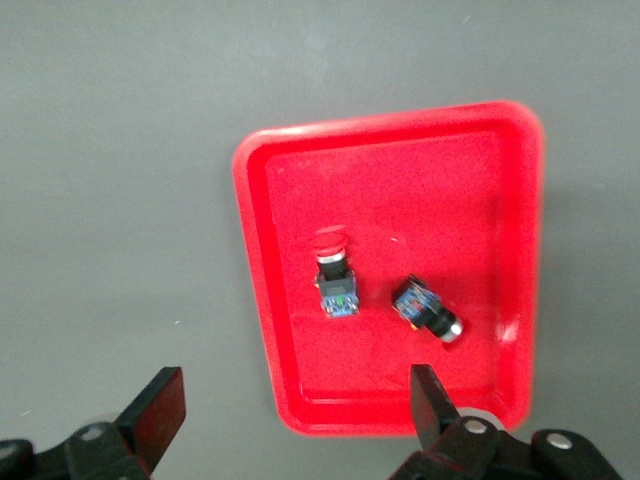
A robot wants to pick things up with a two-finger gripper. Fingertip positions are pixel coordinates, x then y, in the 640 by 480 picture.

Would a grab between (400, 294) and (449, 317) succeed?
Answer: No

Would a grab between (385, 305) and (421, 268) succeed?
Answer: Yes

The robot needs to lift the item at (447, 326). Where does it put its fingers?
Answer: [[404, 325], [447, 287]]

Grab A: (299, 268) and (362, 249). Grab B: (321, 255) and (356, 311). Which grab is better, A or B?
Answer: A

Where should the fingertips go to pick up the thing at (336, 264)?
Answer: [[308, 284], [364, 267]]

